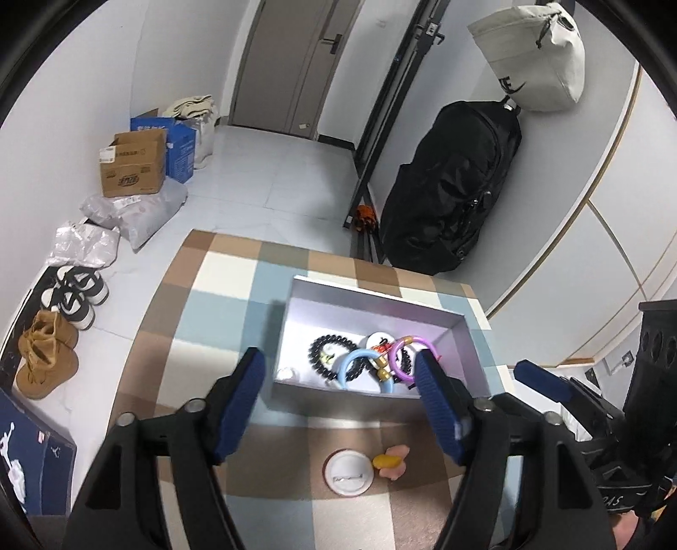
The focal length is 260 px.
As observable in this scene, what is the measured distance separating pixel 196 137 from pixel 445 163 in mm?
1209

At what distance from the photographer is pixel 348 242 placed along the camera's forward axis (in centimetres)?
115.7

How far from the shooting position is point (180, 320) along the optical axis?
8.45 inches

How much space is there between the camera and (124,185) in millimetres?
685

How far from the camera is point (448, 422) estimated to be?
69 millimetres

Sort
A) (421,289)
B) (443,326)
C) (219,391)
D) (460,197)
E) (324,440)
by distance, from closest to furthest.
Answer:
(219,391) → (324,440) → (443,326) → (421,289) → (460,197)

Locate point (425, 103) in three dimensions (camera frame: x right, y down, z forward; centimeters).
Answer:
(37.6, -79.3, 86.7)

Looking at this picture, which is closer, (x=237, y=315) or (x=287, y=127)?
(x=237, y=315)

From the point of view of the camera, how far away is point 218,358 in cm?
20.6

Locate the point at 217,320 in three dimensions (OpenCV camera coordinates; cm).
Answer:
(-11.6, 3.1, 23.1)

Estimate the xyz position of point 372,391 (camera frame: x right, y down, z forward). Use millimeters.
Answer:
(33, 96, 229)

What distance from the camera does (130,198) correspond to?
2.352ft

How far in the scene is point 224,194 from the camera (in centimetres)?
113.6

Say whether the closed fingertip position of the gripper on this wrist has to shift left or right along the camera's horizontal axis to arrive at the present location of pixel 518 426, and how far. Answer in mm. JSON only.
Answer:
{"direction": "right", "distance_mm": 60}

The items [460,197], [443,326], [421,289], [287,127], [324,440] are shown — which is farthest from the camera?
[287,127]

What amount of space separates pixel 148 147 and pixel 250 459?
3.329ft

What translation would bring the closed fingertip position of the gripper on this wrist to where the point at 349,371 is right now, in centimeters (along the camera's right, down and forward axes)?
(1.1, 4.2, 10.4)

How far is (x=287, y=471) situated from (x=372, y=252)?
100.8 cm

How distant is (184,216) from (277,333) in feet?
3.210

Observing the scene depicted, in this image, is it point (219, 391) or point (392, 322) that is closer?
point (219, 391)

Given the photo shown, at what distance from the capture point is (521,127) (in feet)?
1.257

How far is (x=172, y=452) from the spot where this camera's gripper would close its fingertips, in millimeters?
93

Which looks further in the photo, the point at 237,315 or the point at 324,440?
the point at 237,315

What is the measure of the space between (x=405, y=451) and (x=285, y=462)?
98 mm

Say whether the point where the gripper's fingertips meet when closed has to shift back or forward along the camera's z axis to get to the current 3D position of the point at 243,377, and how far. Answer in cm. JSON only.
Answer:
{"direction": "back", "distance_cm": 4.3}

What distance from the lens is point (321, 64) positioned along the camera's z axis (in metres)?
1.624

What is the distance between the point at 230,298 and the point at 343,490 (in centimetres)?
21.0
